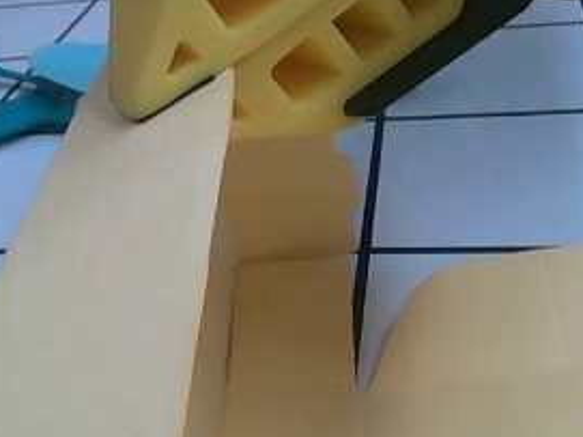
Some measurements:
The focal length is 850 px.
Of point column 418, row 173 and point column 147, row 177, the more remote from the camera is point column 418, row 173.
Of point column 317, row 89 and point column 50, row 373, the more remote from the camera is point column 317, row 89.
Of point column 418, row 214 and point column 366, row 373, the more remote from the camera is point column 418, row 214.
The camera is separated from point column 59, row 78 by 40.9 cm.
